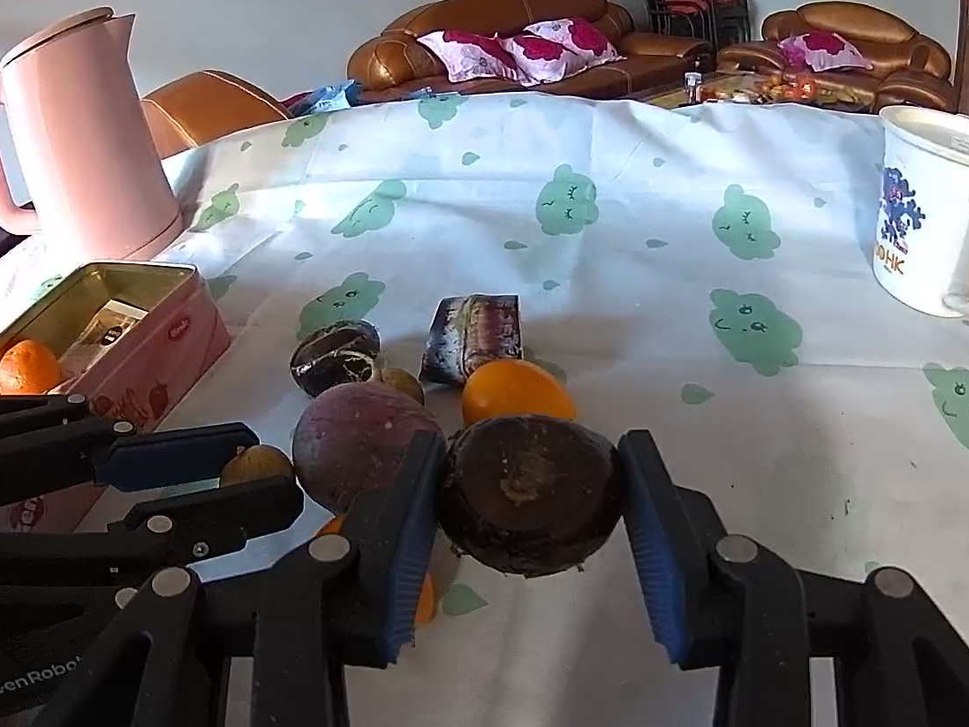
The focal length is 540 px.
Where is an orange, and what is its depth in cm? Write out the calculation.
Position in the image: (503, 388)
Opposite edges: (463, 392), (562, 387)
Span in pixels = √((562 − 463)² + (392 − 387)²) = 99 px
Actual span ≈ 3.6 cm
Distance = focal length × actual span / span in pixels = 540 × 3.6 / 99 = 19.6 cm
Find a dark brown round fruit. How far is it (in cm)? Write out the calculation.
Position in the image: (533, 488)
Opposite edges: (446, 474), (619, 517)
Span in pixels = √((619 − 446)² + (517 − 474)²) = 178 px
Actual span ≈ 3.6 cm
Distance = focal length × actual span / span in pixels = 540 × 3.6 / 178 = 10.9 cm
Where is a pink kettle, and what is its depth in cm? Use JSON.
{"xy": [91, 168], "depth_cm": 33.1}
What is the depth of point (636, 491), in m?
0.100
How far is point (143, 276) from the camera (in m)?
0.278
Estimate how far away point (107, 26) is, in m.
0.305
